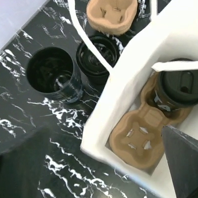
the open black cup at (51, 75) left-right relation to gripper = left
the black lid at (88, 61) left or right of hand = left
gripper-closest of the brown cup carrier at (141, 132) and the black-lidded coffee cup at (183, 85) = the black-lidded coffee cup
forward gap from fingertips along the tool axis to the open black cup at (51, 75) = 9.0 inches
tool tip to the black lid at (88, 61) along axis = 9.9 inches
